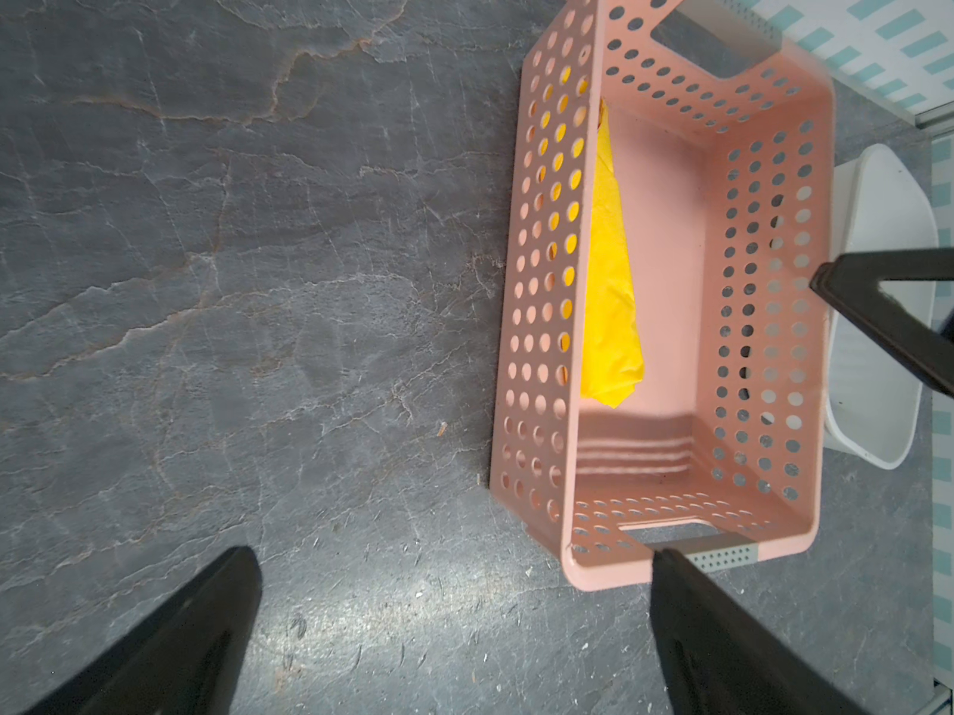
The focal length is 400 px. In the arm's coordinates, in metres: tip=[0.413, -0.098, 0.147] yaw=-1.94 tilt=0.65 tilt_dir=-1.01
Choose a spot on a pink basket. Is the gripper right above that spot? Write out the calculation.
Pink basket: at (708, 450)
Where the gripper would land: (344, 456)
Gap right in the picture ≈ 0.284 m
Gap up in the picture ≈ -0.020 m
Picture right, in the arm's axes = (cos(yaw), sin(yaw)) = (cos(-1.94), sin(-1.94)) = (-0.361, -0.933)
Picture up, in the arm's axes = (-sin(yaw), cos(yaw)) = (0.933, -0.361)
Move = gap right * picture right + gap up * picture up = 0.284 * (-0.361, -0.933) + (-0.020) * (0.933, -0.361) = (-0.121, -0.258) m
Goal = tip + move = (0.413, -0.098) + (-0.121, -0.258) = (0.292, -0.356) m
Length of the move = sqrt((-0.121)^2 + (-0.258)^2) = 0.285 m
Lined up (within 0.02 m)? 0.285 >= 0.02, so no
